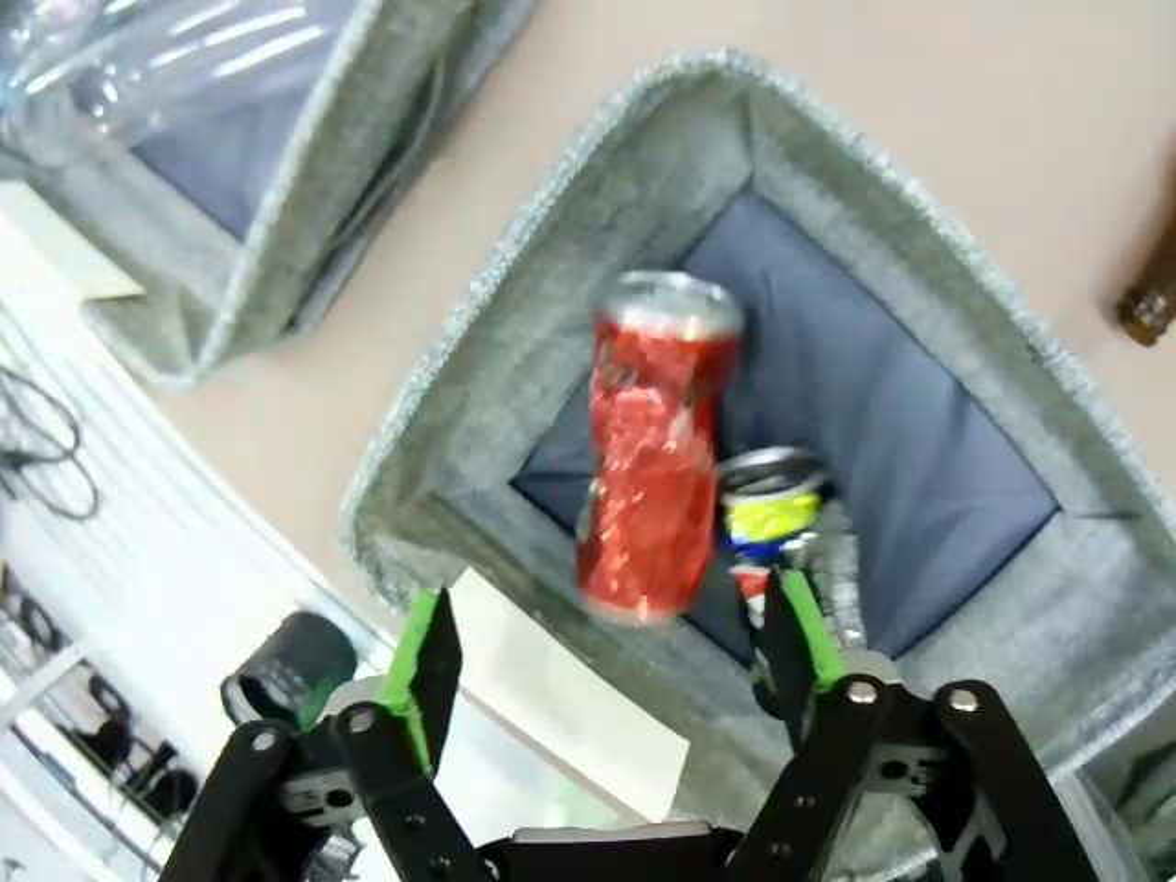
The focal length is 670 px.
[request] After spinning the image a full circle, would the black can at pixel (x=781, y=524) lie left or right of centre?
[reply] right
[request] Scanning this image left to right, as in English, would you reach the black can at pixel (x=781, y=524) after or before the centre?
[reply] after
